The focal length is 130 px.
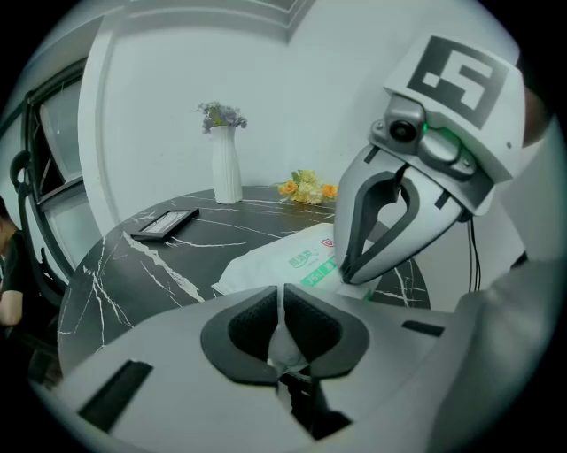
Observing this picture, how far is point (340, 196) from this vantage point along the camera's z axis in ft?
0.368

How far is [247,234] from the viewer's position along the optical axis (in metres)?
0.260

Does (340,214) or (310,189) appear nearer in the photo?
(340,214)

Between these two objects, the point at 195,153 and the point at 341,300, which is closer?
the point at 341,300

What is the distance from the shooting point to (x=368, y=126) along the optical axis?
327 millimetres

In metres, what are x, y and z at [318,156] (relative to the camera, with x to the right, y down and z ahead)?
(0.159, -0.295, 0.539)

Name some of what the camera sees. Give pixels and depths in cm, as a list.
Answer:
- wipes pack [292,261]: 12.6 cm

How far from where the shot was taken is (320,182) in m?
0.392

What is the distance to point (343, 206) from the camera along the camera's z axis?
0.109 metres

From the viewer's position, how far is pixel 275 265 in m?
0.121

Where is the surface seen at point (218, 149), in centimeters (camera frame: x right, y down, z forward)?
(-19.1, -21.9, 34.7)

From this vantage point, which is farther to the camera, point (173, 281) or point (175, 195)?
point (175, 195)

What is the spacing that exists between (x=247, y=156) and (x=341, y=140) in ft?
1.485

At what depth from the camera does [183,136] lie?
1.455 ft

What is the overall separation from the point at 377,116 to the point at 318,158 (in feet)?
0.951

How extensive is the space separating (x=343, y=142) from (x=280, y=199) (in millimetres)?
317

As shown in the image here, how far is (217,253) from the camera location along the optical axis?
0.203 m

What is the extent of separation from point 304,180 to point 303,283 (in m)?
0.362
